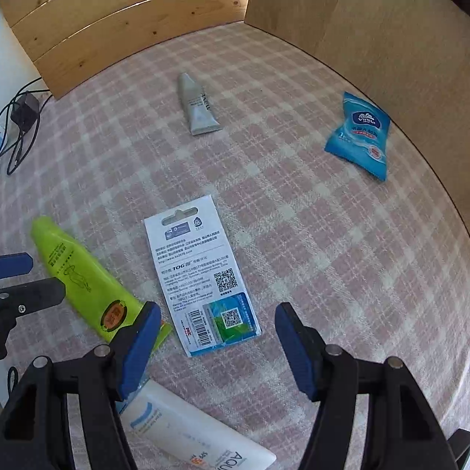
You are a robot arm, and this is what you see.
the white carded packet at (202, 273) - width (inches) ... 2.2
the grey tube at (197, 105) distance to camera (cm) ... 19.9
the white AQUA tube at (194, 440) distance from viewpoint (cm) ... 12.8
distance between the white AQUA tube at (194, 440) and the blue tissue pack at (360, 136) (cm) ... 30.7
